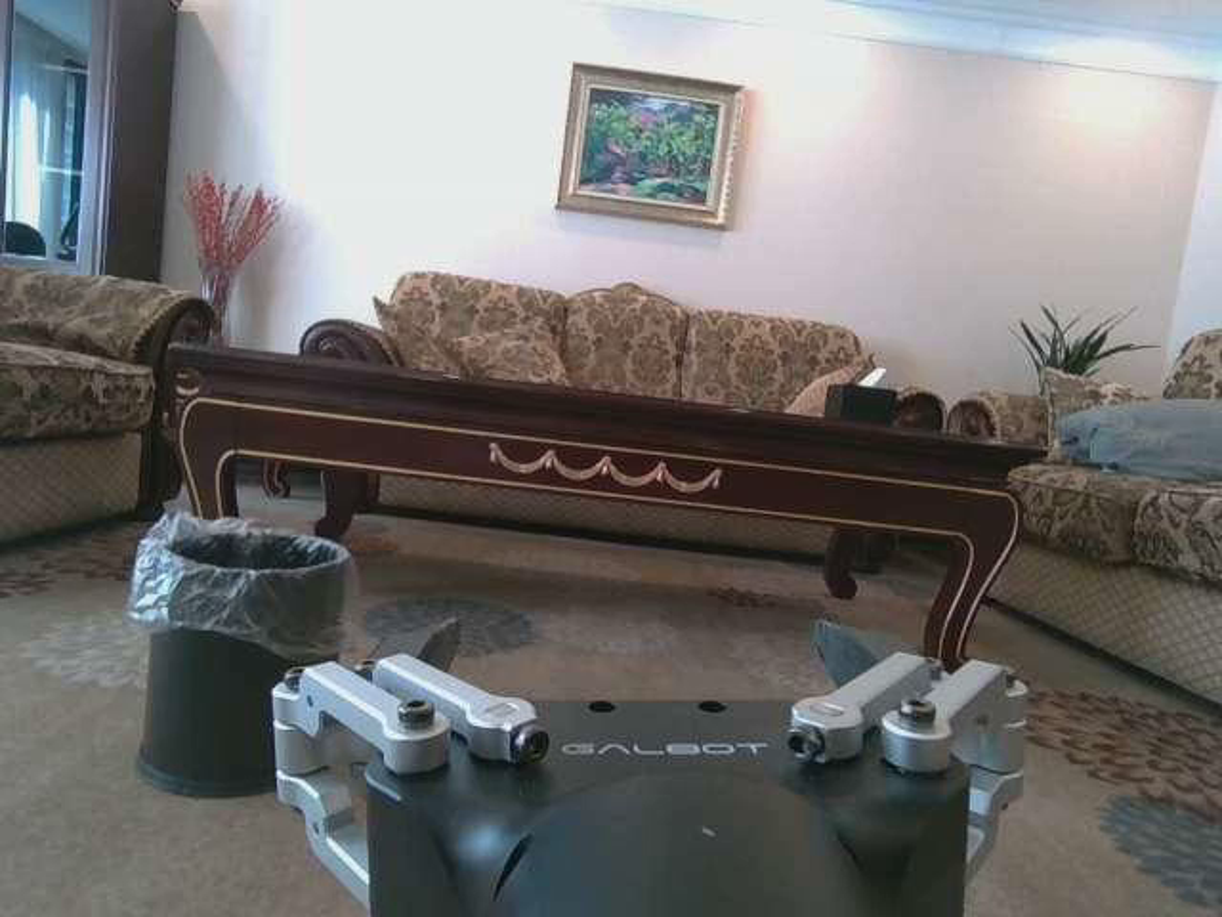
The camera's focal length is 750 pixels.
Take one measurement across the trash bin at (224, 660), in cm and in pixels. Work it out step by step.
Real span ~ 33.6 cm
Opposite edges: (194, 794), (256, 526)
Apparent span = sqrt((256 - 194)**2 + (794 - 526)**2) = 275 px
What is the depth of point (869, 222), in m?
3.492
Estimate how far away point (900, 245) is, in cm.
350.4
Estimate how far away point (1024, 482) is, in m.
2.054
